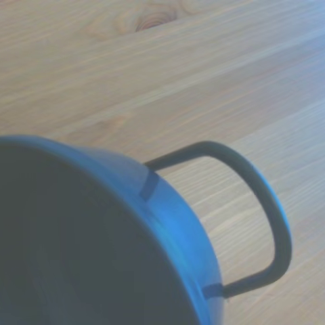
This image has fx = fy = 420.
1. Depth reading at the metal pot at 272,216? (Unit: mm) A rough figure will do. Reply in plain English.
The distance between the lens and the metal pot at 272,216 is 112 millimetres.
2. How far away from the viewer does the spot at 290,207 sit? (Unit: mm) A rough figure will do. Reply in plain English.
In camera coordinates, the spot at 290,207 has a depth of 278 millimetres.
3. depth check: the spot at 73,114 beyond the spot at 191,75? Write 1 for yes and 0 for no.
0
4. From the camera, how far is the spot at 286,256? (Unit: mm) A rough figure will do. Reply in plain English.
The spot at 286,256 lies at roughly 118 millimetres from the camera.
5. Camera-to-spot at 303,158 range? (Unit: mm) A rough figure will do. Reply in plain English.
The distance from the camera to the spot at 303,158 is 294 millimetres.
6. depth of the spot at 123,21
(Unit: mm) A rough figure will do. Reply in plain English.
The spot at 123,21 has a depth from the camera of 274 millimetres.
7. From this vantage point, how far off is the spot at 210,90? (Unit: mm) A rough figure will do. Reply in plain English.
The distance from the camera to the spot at 210,90 comes out to 283 millimetres.
